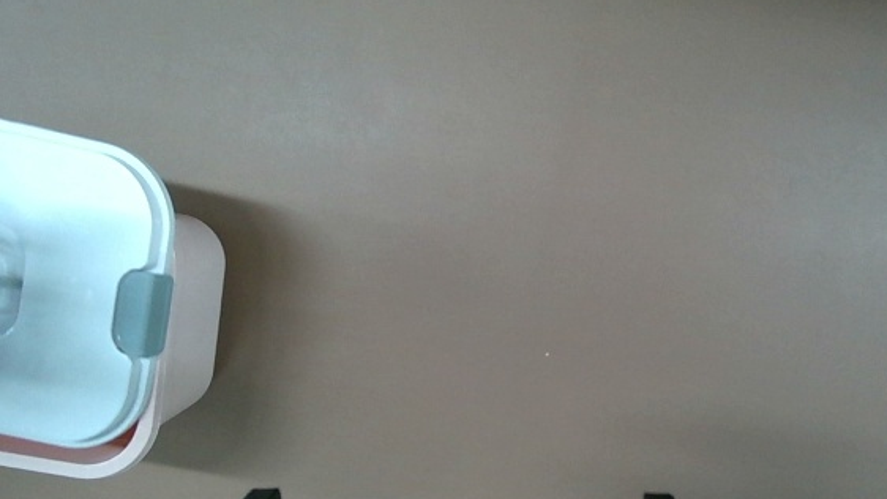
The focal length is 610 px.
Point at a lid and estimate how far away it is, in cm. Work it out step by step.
Pixel: (86, 212)
Edge pixels: (86, 141), (86, 446)
Size in pixels = 446 − 141 = 305 px
Real size ≈ 23.6 cm
Distance from the camera = focal length × real size ÷ size in pixels = 610 × 23.6 ÷ 305 = 47.2 cm
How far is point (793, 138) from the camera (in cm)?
57.4
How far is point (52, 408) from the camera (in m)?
0.471
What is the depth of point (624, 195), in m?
0.586
